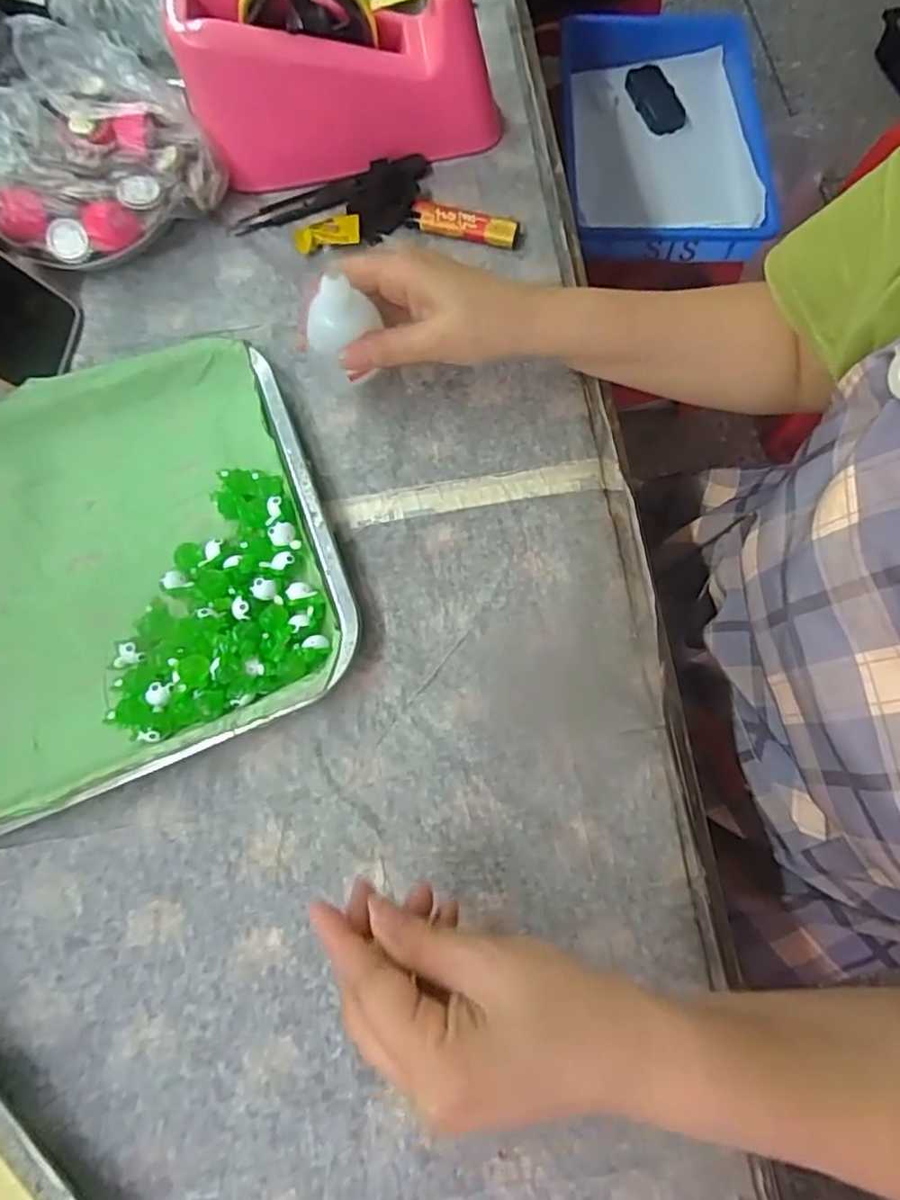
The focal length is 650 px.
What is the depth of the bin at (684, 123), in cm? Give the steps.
Endpoints: (673, 13), (673, 264)
Real span ≈ 32.0 cm
Span in the image = 264 - 13 = 251 px
Depth = focal length · real span / span in the image = 650 · 32.0 / 251 = 82.9 cm
